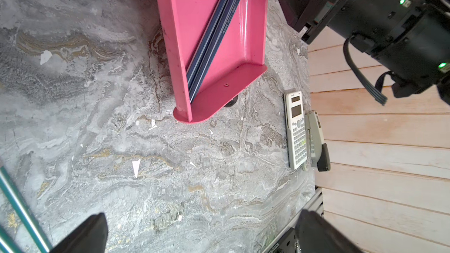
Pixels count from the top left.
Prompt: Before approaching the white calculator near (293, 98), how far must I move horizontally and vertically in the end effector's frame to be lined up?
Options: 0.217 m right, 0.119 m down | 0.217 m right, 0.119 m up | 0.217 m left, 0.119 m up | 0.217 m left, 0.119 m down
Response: 0.217 m right, 0.119 m down

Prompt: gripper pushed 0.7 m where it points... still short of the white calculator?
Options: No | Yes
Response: No

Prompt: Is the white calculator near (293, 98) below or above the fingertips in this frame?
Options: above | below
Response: above

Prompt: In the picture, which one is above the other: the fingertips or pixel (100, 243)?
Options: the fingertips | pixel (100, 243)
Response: the fingertips

